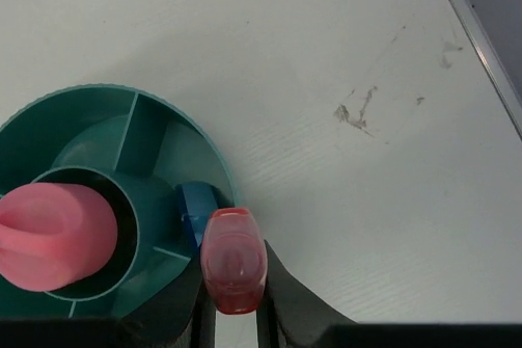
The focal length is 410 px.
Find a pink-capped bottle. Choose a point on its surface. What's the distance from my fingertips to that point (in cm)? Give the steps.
Where the fingertips would meet: pixel (236, 239), depth ≈ 14.9 cm
Pink-capped bottle: pixel (49, 236), depth ≈ 14.6 cm
Forward = object depth - fingertip depth = 14.6 - 14.9 = -0.3 cm
Right of the fingertips ≈ -6.8 cm
Down from the fingertips ≈ -0.1 cm
Straight-line distance = √(forward² + right² + down²) = √((-0.3)² + (-6.8)² + (-0.1)²) = 6.8 cm
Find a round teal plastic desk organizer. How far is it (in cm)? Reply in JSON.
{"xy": [15, 127], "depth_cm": 22.0}
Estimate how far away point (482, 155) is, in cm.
28.9
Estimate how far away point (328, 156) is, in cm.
29.6
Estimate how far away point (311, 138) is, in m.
0.297
